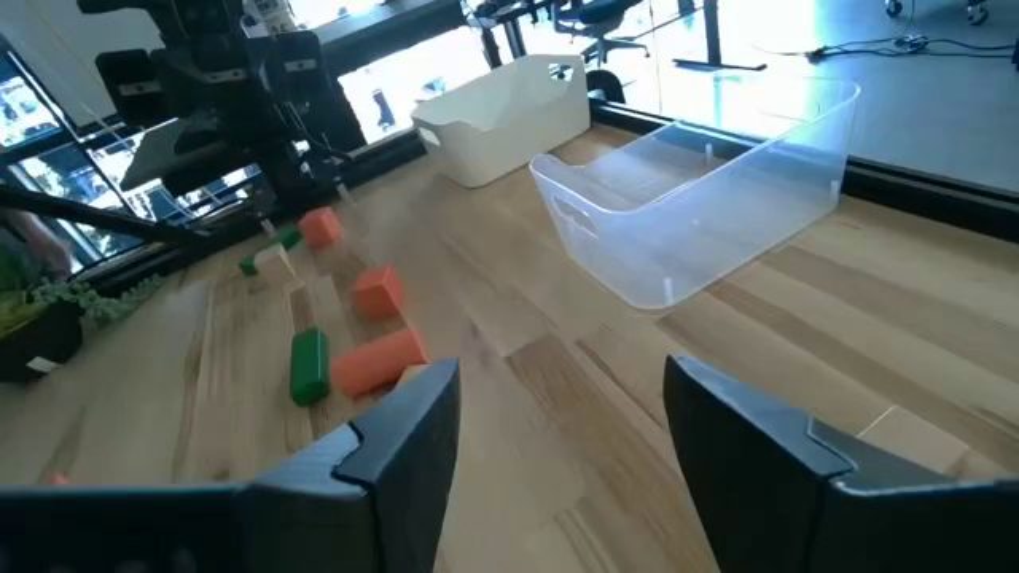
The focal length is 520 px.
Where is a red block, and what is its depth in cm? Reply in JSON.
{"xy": [320, 225], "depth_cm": 58.9}
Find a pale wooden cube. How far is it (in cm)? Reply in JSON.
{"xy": [274, 268], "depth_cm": 56.3}
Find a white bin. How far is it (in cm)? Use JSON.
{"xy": [507, 134], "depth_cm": 58.8}
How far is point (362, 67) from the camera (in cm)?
106.3
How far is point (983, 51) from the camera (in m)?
2.391
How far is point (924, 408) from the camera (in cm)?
23.9
